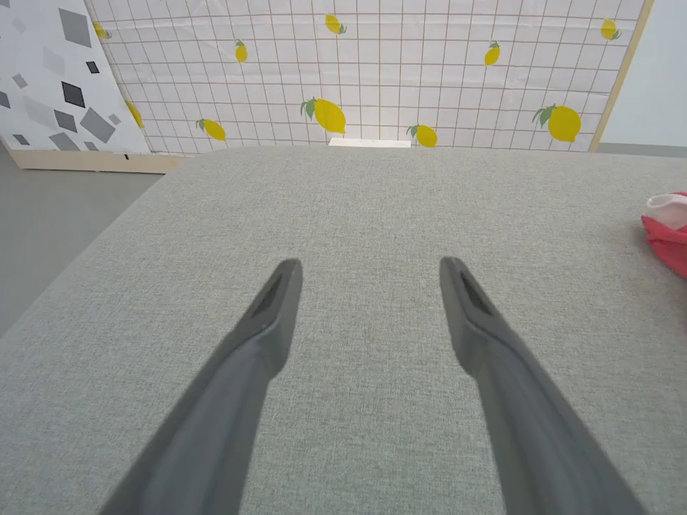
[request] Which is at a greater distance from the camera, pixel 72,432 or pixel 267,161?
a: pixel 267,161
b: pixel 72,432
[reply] a
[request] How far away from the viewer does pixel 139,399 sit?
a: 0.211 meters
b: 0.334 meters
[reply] a
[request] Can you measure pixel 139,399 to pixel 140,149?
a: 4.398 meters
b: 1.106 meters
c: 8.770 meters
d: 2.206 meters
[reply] b
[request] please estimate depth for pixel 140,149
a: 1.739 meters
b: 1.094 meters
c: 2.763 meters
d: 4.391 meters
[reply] b
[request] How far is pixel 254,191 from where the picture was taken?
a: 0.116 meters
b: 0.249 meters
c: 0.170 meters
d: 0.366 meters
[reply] d
